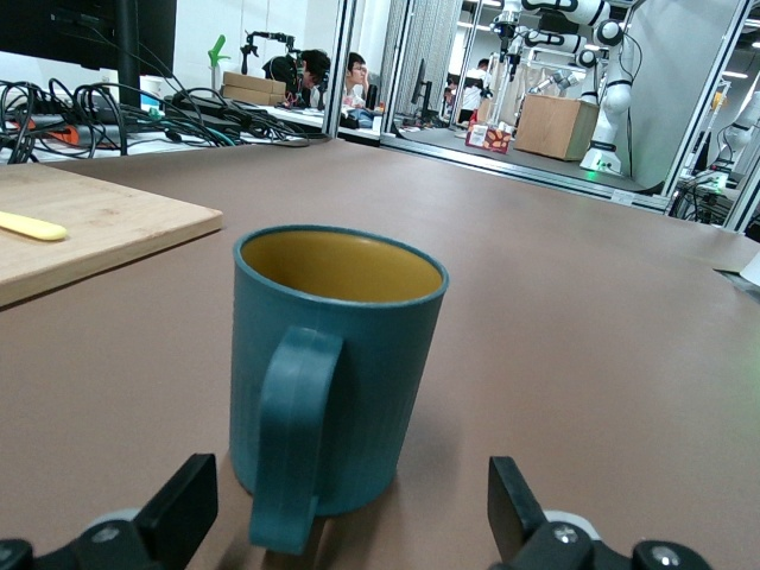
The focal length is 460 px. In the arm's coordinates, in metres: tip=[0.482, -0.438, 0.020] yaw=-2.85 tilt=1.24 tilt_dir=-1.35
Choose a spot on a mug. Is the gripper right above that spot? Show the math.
Mug: pixel (339, 303)
Going straight down, the gripper lands at: (354, 464)
Error right in the picture ≈ -0.014 m
Error up in the picture ≈ 0.003 m
Picture right, in the arm's axes = (cos(yaw), sin(yaw)) = (cos(-2.85), sin(-2.85)) = (-0.958, -0.287)
Picture up, in the arm's axes = (-sin(yaw), cos(yaw)) = (0.287, -0.958)
Move = error right × picture right + error up × picture up = -0.014 × (-0.958, -0.287) + 0.003 × (0.287, -0.958) = (0.014, 0.001) m
New position = tip + move = (0.482, -0.438) + (0.014, 0.001) = (0.496, -0.437) m
Distance to move = √(0.014² + 0.001²) = 0.014 m
Lined up (within 0.02 m)? 0.014 < 0.02, so yes
